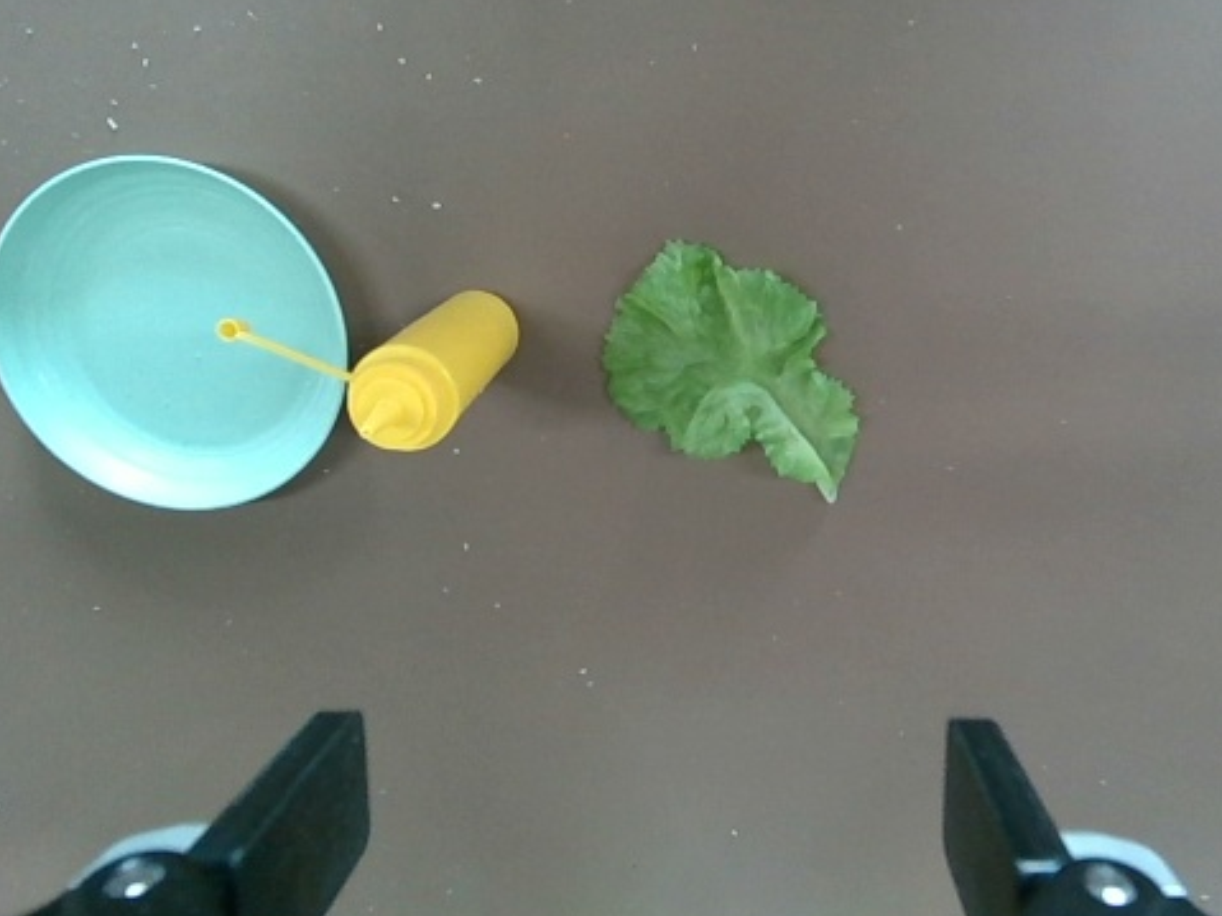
Suppose this photo were printed on window glass so it reads correctly from indoors. Seen from indoors, is the yellow bottle at (414, 384) to the left or right of the leaf?
Answer:
left
For a viewer looking at a mirror reflection of this photo, which item sits on the right-hand side, the leaf or the yellow bottle at (414, 384)?
Answer:
the yellow bottle
Which way should a virtual pan shift the view, right or left, so that the mint-green plate at (121, 264) drifts toward the centre?
Answer:
left
